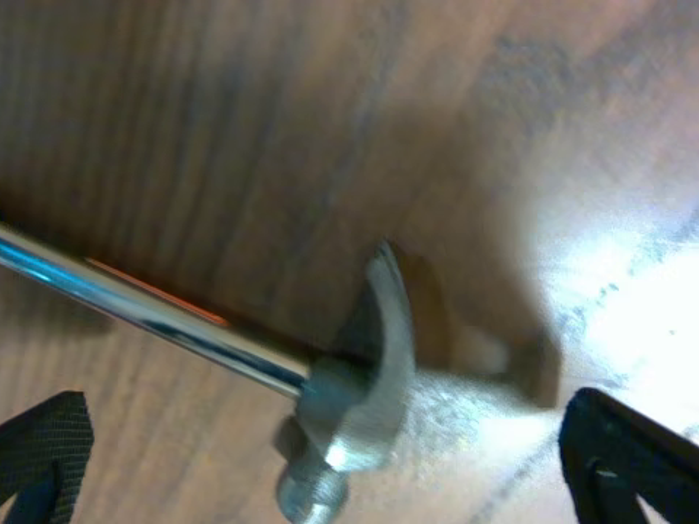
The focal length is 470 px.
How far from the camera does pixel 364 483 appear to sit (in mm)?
119

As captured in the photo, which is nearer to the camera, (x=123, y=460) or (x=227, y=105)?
(x=227, y=105)

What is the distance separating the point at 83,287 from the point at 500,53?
3.83 inches

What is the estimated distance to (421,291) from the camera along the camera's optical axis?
102 millimetres

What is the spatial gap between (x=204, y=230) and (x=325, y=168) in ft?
0.100

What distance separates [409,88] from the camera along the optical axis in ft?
0.296

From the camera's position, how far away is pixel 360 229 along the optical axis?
9.9 centimetres

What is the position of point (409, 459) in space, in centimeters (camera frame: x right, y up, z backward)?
(1.4, -4.7, -11.6)

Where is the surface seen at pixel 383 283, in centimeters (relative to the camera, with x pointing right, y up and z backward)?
(0.7, -0.4, -9.8)

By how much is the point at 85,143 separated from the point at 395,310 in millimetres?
76

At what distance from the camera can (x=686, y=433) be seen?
0.107 meters

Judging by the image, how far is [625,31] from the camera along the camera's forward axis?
85mm

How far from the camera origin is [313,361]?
0.343ft

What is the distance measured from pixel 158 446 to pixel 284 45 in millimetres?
104

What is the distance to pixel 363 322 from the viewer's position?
0.106 meters

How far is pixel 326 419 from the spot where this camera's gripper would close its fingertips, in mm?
6

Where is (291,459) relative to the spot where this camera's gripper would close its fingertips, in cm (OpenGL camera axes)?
(-0.4, -1.5, -2.4)

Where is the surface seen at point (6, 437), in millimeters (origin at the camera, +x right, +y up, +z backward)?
(-52, -27, -67)

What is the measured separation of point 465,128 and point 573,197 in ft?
0.080

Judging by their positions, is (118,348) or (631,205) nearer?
(631,205)

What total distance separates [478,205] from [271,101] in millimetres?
46

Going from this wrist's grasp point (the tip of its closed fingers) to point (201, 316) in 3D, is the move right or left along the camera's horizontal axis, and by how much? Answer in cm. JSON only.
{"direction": "left", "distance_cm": 2.3}

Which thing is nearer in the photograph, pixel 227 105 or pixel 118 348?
pixel 227 105

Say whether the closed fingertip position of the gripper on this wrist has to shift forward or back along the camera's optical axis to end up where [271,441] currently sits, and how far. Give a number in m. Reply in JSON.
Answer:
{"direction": "forward", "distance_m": 0.023}

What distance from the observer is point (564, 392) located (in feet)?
0.350
